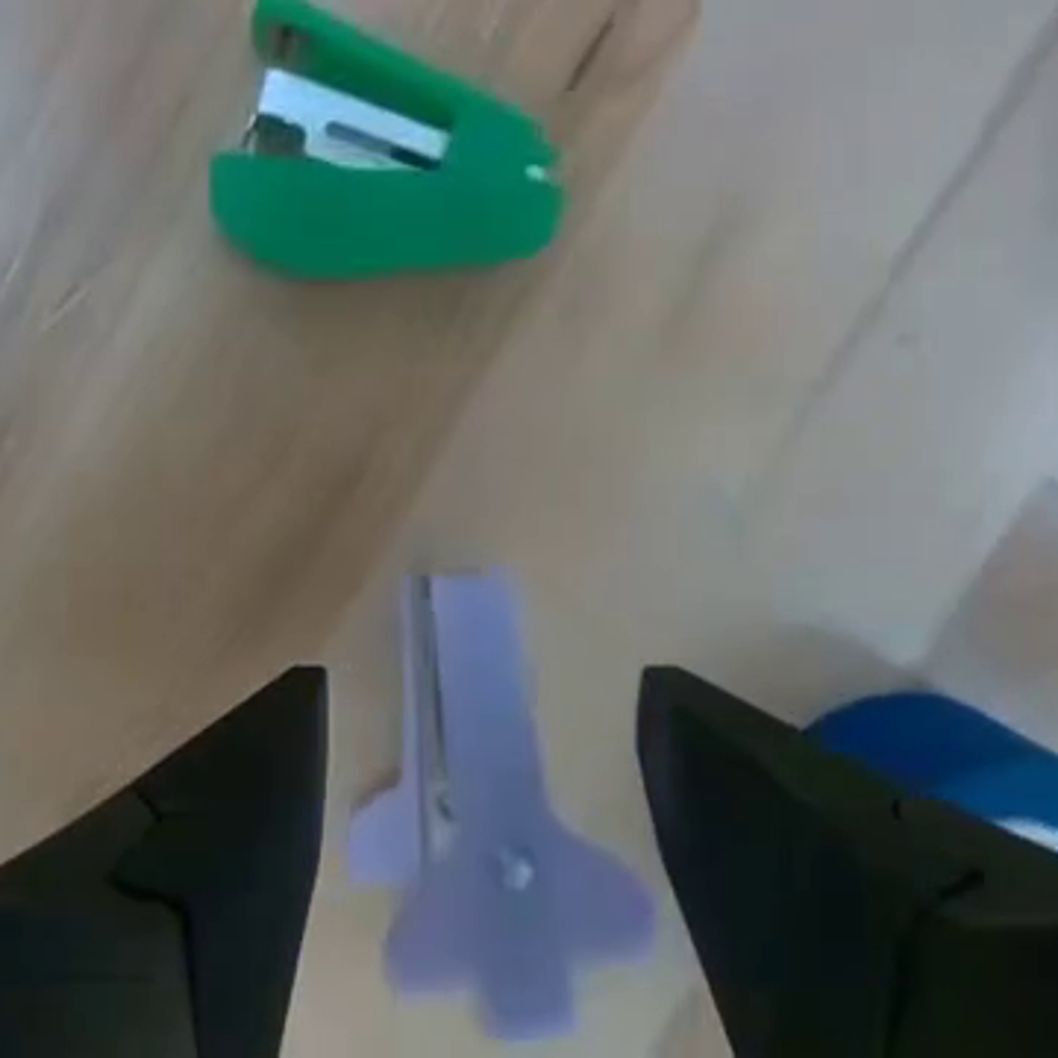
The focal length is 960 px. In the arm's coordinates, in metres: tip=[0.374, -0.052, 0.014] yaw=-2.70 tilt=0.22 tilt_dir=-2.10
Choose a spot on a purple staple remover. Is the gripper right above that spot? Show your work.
Purple staple remover: at (468, 794)
Where the gripper would land: (475, 682)
Error right in the image ≈ -0.002 m
Error up in the image ≈ -0.012 m
Image right, in the arm's axes = (cos(yaw), sin(yaw)) = (cos(-2.70), sin(-2.70)) = (-0.904, -0.427)
Image up, in the arm's axes = (-sin(yaw), cos(yaw)) = (0.427, -0.904)
Move = error right × image right + error up × image up = -0.002 × (-0.904, -0.427) + (-0.012) × (0.427, -0.904) = (-0.003, 0.012) m
New position = tip + move = (0.374, -0.052) + (-0.003, 0.012) = (0.371, -0.040) m
Distance to move = √((-0.003)² + 0.012²) = 0.012 m
Lined up (within 0.02 m)? 0.012 < 0.02, so yes
